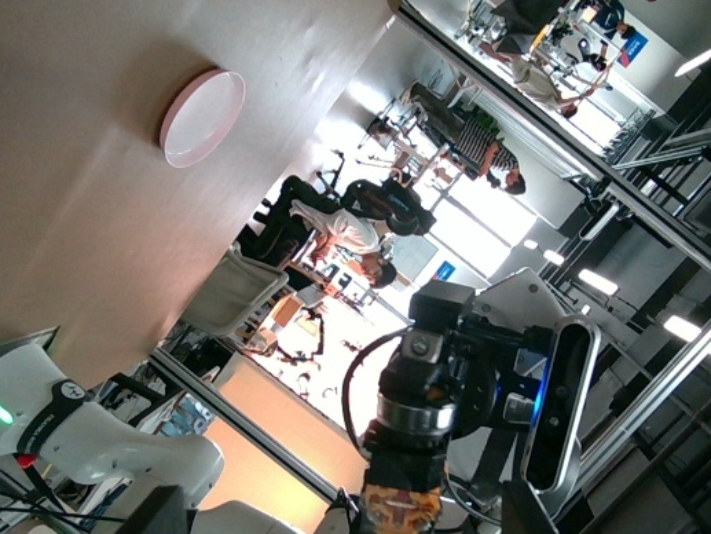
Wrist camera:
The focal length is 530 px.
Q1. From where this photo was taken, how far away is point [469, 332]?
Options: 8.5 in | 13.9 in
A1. 13.9 in

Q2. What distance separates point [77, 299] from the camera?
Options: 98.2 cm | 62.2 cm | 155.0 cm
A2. 98.2 cm

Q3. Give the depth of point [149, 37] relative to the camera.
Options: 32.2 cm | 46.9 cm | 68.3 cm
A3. 68.3 cm

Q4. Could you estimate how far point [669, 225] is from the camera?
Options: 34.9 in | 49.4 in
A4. 49.4 in

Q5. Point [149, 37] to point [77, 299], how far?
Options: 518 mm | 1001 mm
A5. 518 mm

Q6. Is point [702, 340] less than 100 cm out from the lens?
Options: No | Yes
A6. No

